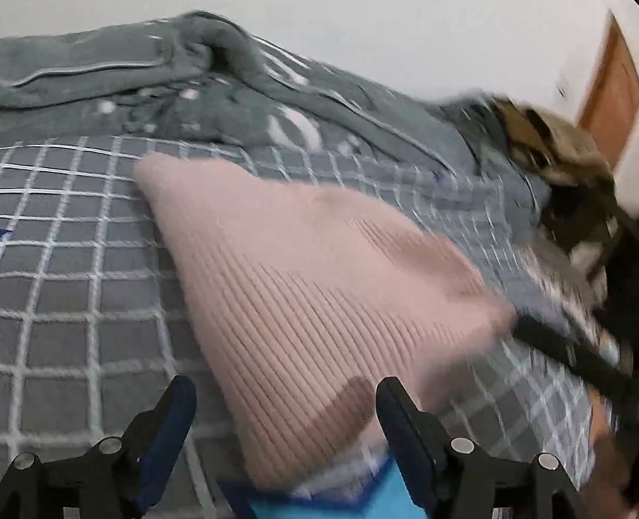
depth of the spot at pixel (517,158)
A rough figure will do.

64 cm

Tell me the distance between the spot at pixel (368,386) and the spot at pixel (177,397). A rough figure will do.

8 cm

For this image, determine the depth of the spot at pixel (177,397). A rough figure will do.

9 cm

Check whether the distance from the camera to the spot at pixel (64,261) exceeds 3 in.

yes

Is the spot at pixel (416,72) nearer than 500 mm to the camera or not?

no

